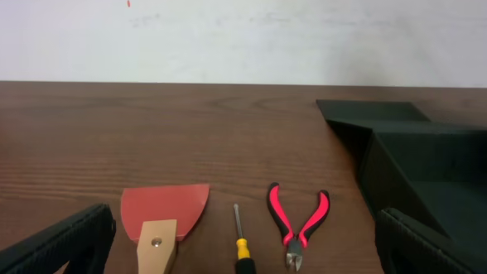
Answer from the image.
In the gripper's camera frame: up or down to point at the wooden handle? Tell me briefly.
Direction: down.

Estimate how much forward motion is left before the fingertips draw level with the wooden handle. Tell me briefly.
Roughly 11.0 centimetres.

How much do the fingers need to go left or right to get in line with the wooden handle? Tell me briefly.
Approximately 8.6 centimetres to the left.

